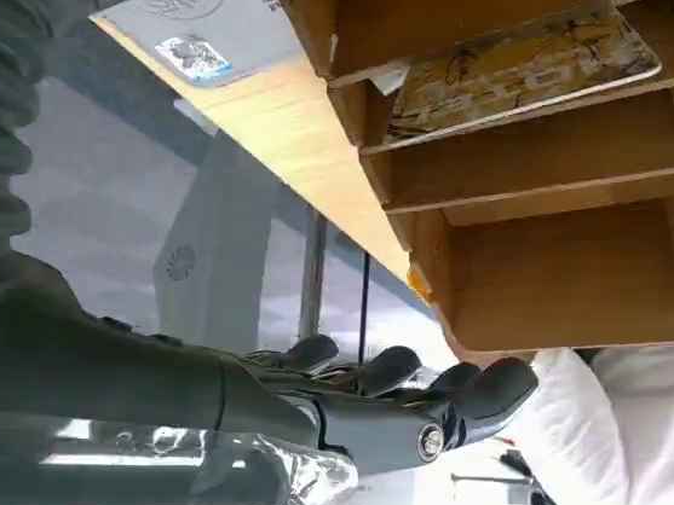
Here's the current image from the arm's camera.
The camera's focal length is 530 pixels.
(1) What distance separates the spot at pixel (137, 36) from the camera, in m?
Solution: 0.219
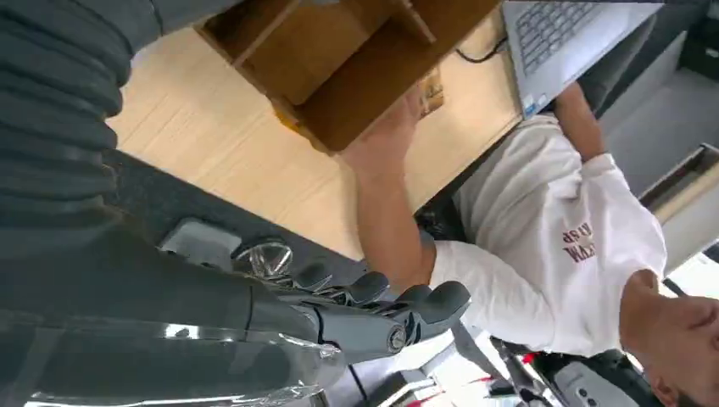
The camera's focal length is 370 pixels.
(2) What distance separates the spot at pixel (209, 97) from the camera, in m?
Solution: 0.327
